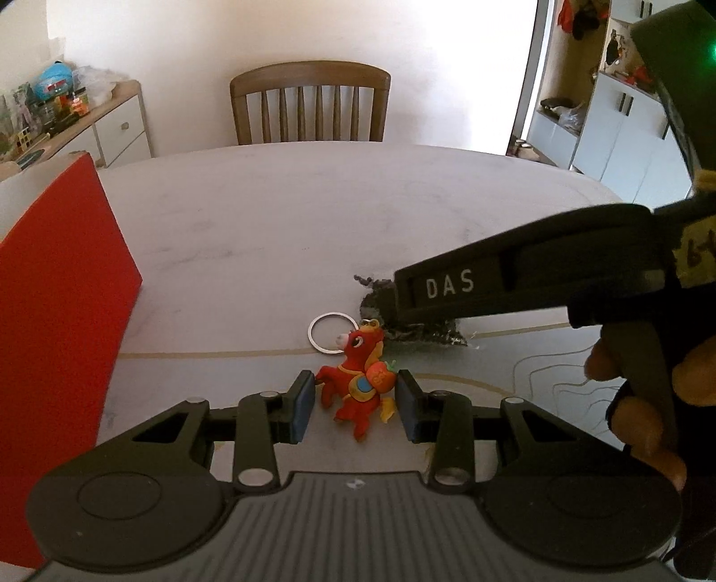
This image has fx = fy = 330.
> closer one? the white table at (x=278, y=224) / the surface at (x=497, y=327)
the surface at (x=497, y=327)
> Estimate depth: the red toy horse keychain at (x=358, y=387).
about 144 mm
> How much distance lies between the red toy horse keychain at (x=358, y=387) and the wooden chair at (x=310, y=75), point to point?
about 927 mm
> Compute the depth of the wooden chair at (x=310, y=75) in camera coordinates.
about 782 mm
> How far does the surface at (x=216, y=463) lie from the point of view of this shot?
about 136 mm
